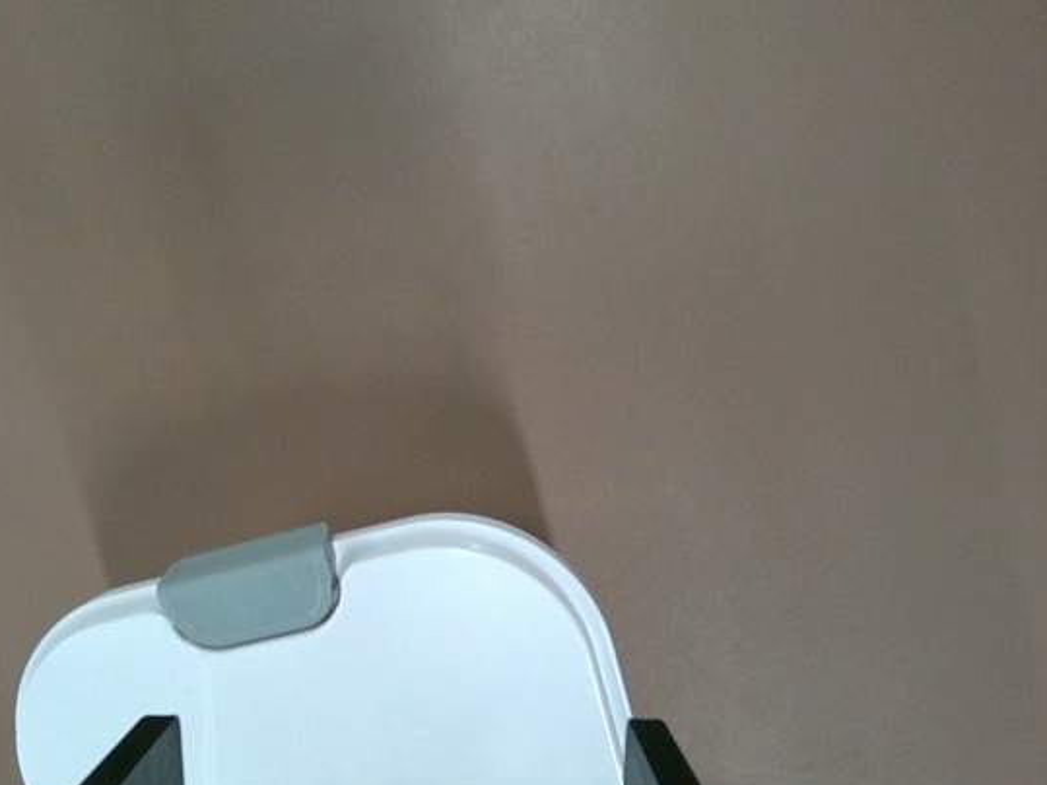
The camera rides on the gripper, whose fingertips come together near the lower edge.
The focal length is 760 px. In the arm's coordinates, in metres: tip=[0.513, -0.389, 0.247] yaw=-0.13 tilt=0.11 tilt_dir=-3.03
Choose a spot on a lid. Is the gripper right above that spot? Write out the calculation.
Lid: pixel (406, 681)
Where the gripper would land: (450, 622)
Offset right in the image ~ -0.016 m
Offset up in the image ~ -0.022 m
Image right, in the arm's axes = (cos(yaw), sin(yaw)) = (cos(-0.13), sin(-0.13)) = (0.992, -0.130)
Image up, in the arm's axes = (-sin(yaw), cos(yaw)) = (0.130, 0.992)
Move = offset right * image right + offset up * image up = -0.016 * (0.992, -0.130) + (-0.022) * (0.130, 0.992) = (-0.019, -0.020) m
Goal = tip + move = (0.513, -0.389) + (-0.019, -0.020) = (0.494, -0.409) m
Length of the move = sqrt((-0.019)**2 + (-0.020)**2) = 0.028 m
Lined up (within 0.02 m)? 0.028 >= 0.02, so no
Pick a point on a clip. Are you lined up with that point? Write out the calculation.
Clip: pixel (253, 585)
Where the gripper would land: (450, 622)
Offset right in the image ~ -0.068 m
Offset up in the image ~ 0.013 m
Image right, in the arm's axes = (cos(yaw), sin(yaw)) = (cos(-0.13), sin(-0.13)) = (0.992, -0.130)
Image up, in the arm's axes = (-sin(yaw), cos(yaw)) = (0.130, 0.992)
Move = offset right * image right + offset up * image up = -0.068 * (0.992, -0.130) + 0.013 * (0.130, 0.992) = (-0.066, 0.022) m
Goal = tip + move = (0.513, -0.389) + (-0.066, 0.022) = (0.447, -0.367) m
Length of the move = sqrt((-0.066)**2 + 0.022**2) = 0.070 m
Lined up (within 0.02 m)? 0.070 >= 0.02, so no
